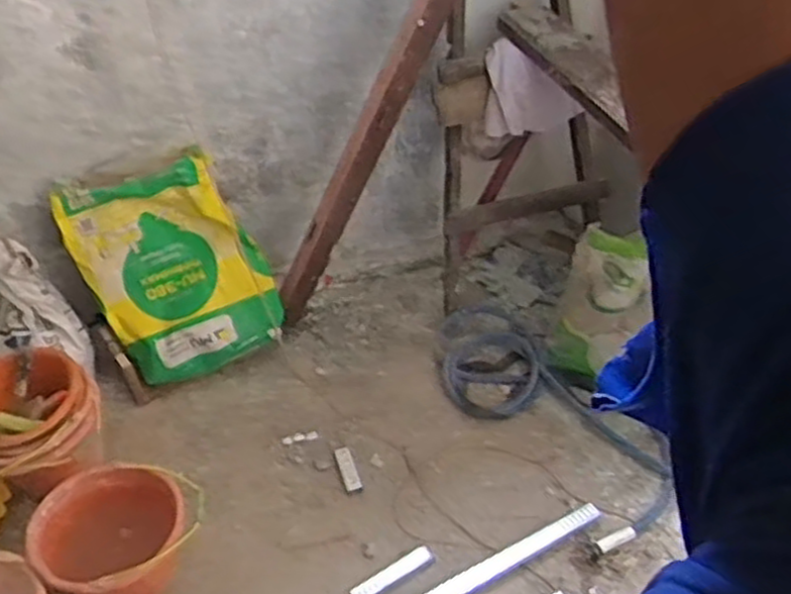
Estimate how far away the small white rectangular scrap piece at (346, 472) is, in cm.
178.8
